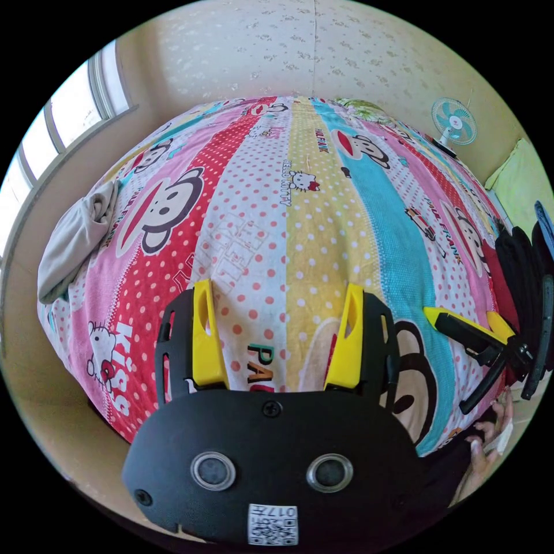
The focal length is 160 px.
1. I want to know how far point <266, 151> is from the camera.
9.5 in
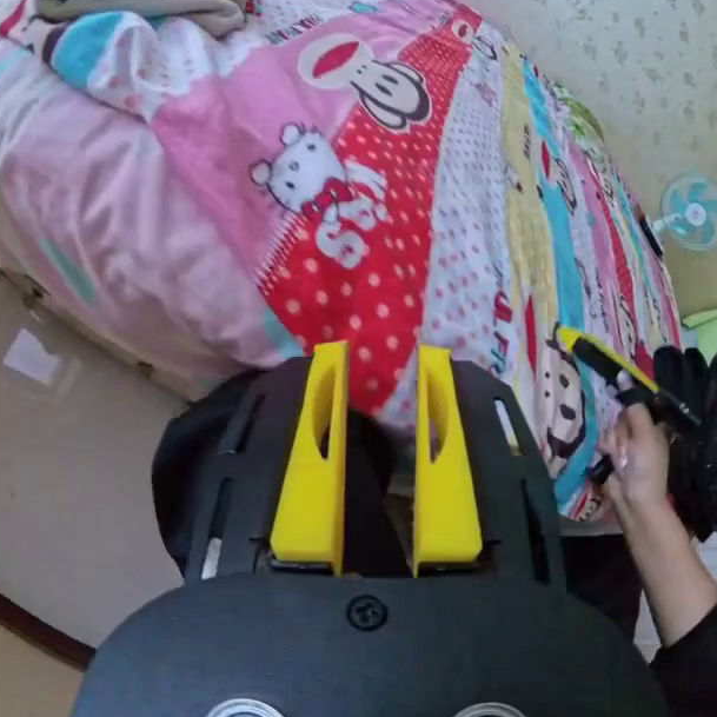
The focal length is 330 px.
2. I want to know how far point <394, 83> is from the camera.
11.8 in
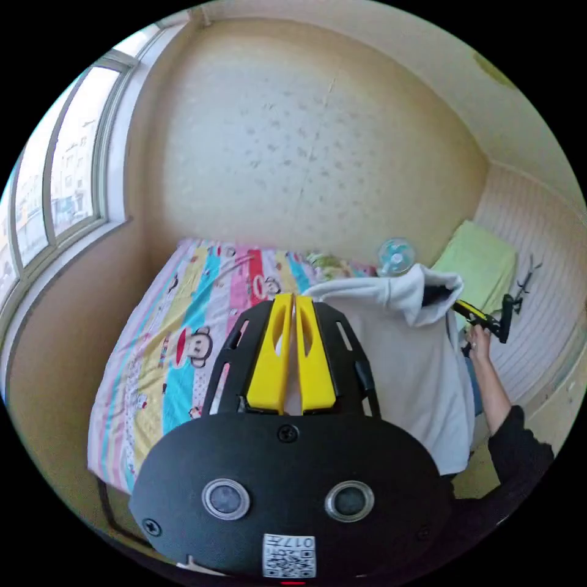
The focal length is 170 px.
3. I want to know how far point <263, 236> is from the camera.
51.6 in
